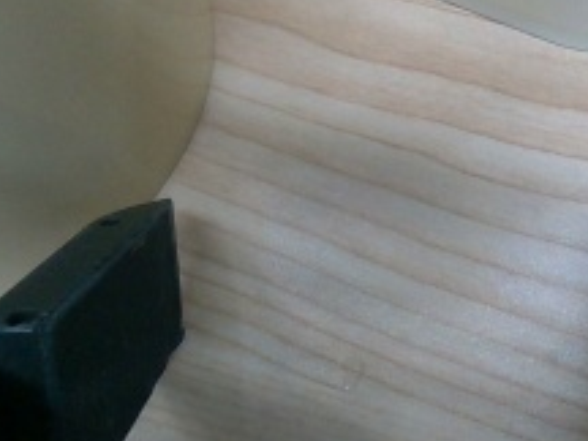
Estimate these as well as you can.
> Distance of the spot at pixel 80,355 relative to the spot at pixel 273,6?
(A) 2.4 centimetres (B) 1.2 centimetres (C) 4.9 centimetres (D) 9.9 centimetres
D
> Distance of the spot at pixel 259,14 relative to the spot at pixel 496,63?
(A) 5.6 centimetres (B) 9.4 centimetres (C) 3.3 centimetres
A
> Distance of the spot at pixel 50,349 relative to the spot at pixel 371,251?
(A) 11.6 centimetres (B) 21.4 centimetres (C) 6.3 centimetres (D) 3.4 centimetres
C
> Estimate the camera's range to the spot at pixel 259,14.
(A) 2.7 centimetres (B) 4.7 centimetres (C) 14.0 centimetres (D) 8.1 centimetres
C
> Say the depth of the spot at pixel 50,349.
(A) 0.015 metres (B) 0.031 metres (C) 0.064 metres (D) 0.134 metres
C
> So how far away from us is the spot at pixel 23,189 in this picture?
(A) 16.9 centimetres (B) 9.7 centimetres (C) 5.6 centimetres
B
